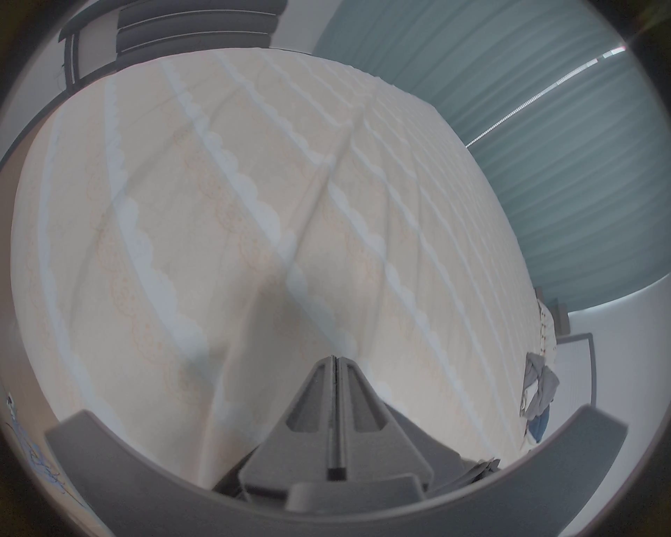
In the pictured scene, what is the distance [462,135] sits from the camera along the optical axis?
90.2 cm

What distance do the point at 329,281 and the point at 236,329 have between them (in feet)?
0.21

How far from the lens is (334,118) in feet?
0.61

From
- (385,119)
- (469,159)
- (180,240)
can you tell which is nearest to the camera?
(180,240)

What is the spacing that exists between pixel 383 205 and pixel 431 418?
22.4 centimetres

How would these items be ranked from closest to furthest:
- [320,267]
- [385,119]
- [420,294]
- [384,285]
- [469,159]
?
[320,267]
[384,285]
[420,294]
[385,119]
[469,159]

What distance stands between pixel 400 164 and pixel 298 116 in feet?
0.49

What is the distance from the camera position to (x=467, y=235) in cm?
28.0

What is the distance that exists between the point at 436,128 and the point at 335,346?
29.79 inches

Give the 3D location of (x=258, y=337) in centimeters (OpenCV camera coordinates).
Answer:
(-4.2, 3.8, 9.2)

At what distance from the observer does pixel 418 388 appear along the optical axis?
137 millimetres

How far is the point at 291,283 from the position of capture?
0.11m

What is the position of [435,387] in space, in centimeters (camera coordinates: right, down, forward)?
(10.3, 11.9, 14.8)

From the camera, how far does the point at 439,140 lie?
423 mm

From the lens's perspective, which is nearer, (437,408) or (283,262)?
(283,262)

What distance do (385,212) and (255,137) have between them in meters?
0.14

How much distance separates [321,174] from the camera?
0.14 metres

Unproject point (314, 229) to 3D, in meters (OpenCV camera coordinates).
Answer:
(-0.015, -0.028, 0.128)

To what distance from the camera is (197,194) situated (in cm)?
9.4

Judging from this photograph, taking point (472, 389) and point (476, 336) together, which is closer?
point (472, 389)

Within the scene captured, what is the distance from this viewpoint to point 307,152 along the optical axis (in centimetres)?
14.7

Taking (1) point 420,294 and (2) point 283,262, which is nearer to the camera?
(2) point 283,262

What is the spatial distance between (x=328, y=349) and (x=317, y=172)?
139mm
